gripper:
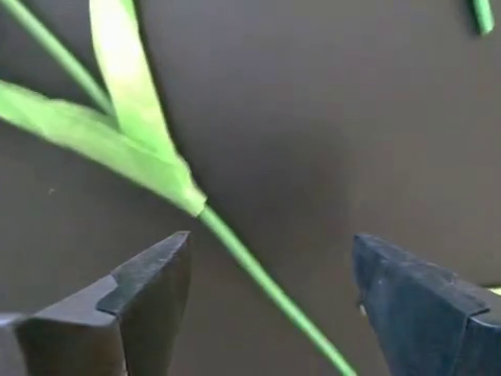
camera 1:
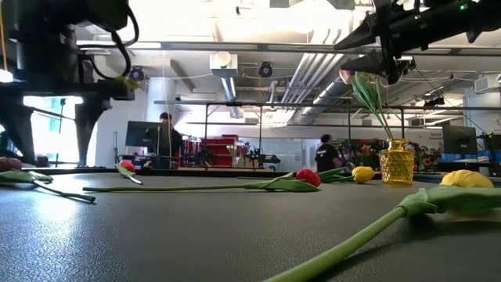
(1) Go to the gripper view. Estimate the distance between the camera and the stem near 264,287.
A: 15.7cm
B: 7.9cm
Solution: A: 15.7cm
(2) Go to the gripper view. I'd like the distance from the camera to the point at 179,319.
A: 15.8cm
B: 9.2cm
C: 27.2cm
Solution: B: 9.2cm
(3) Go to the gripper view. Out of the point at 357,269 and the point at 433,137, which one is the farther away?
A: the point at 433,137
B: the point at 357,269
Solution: A: the point at 433,137
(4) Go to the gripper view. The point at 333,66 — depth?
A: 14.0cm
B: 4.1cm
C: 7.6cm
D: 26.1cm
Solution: A: 14.0cm
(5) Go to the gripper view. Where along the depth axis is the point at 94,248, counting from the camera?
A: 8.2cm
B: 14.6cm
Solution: B: 14.6cm
